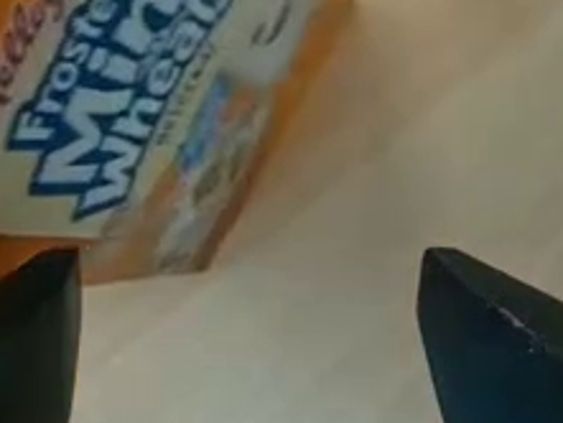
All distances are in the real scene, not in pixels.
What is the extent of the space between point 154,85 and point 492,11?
8.7 cm

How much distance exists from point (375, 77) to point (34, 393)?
114 millimetres

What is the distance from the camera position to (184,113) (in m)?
0.12

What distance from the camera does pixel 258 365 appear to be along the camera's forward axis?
18.0cm

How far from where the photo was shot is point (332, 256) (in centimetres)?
17.7

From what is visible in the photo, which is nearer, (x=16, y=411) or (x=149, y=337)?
(x=16, y=411)

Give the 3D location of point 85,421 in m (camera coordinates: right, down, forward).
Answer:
(-0.046, 0.048, 0.190)

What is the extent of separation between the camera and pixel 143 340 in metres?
0.19

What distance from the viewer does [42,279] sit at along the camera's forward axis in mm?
92

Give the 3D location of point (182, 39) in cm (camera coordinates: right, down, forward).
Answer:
(-1.4, -2.4, 11.1)

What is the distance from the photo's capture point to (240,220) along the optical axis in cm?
18.3

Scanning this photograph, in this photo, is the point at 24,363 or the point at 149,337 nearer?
the point at 24,363

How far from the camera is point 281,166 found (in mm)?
180

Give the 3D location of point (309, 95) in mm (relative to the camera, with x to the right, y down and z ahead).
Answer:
(6, -25, 180)

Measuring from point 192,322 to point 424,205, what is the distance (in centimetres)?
5.6

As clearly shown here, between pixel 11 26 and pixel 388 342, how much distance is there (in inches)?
4.53

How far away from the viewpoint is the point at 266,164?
0.18 meters

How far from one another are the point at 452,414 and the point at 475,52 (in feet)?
0.30

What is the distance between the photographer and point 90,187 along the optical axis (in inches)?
4.38

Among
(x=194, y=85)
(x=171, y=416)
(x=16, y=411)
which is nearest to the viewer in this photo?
(x=16, y=411)

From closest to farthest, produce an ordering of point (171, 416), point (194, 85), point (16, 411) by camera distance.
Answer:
point (16, 411) → point (194, 85) → point (171, 416)

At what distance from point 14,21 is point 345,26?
0.11m
